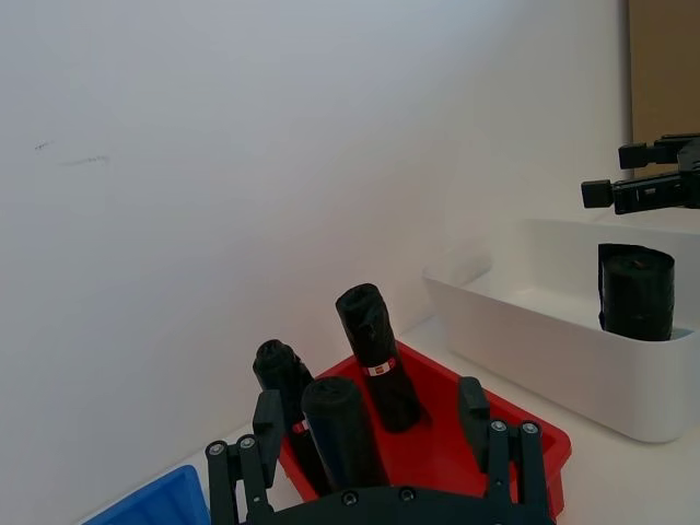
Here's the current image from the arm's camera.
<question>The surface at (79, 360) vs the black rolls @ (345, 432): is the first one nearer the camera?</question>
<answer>no</answer>
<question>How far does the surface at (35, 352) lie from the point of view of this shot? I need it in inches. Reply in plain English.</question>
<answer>Relative to the camera, the surface at (35, 352) sits at a depth of 16.5 in.</answer>
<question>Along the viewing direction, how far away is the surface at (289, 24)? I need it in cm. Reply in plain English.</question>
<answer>The surface at (289, 24) has a depth from the camera of 48.1 cm.</answer>
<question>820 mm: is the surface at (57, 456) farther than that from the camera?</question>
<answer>no</answer>
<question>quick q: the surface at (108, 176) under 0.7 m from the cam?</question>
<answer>yes</answer>
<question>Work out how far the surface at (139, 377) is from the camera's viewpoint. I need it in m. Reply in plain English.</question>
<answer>In this image, the depth of the surface at (139, 377) is roughly 0.471 m.</answer>
